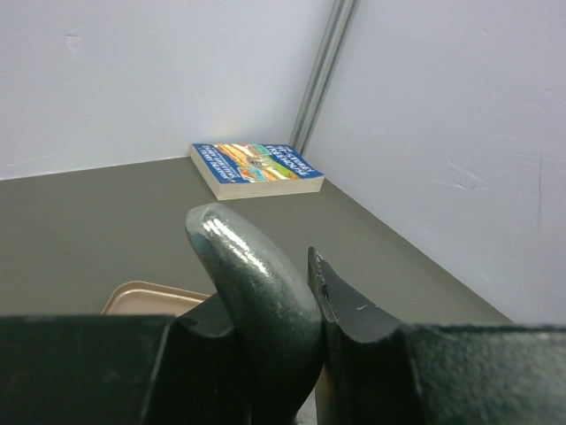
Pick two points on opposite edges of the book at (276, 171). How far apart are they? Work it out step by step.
Real size: about 20.9 cm
Opposite edges: (200, 171), (319, 171)
Size in the image = 319 - 200 = 119 px
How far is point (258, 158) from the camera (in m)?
0.605
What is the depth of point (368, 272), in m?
0.485
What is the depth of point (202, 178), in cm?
55.1
